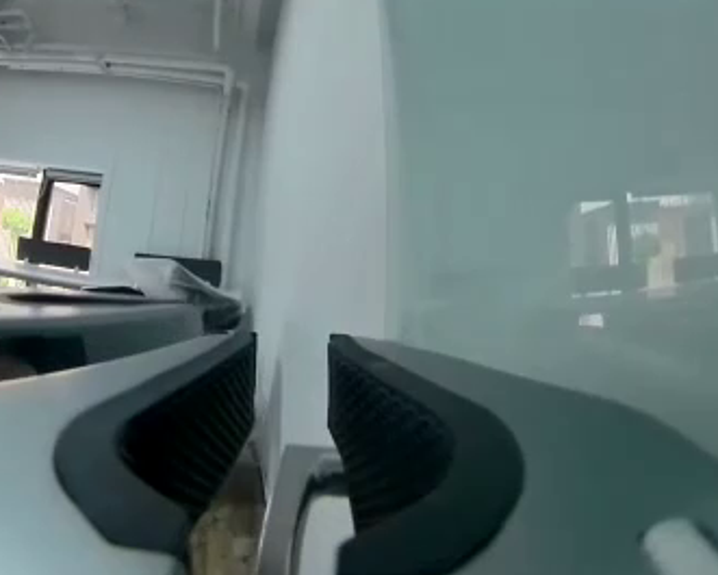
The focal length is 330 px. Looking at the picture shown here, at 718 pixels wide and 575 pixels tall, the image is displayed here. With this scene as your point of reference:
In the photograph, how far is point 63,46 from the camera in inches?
72.22

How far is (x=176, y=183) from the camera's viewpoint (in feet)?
9.19

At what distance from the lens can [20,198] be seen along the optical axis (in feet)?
7.69

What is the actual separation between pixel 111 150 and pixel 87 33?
1469mm

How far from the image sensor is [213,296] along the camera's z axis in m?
1.17

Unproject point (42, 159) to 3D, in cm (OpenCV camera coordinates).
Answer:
(-329.1, -109.5, 227.1)

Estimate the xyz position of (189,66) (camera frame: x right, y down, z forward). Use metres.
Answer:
(-1.597, -2.055, 2.359)

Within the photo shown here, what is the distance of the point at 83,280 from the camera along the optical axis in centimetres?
244.0

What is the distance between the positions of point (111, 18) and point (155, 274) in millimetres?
3497

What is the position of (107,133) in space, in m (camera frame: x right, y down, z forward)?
(-2.576, -1.435, 2.475)

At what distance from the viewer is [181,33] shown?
242.9 cm

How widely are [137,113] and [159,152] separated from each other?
52.3 centimetres

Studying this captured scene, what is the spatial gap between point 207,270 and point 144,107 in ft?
6.14

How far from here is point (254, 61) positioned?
9.360 feet

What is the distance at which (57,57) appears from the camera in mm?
1842

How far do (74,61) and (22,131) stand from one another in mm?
1033

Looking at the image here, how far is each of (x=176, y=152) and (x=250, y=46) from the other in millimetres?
1494

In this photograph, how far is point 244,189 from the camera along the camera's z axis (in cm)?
303.7
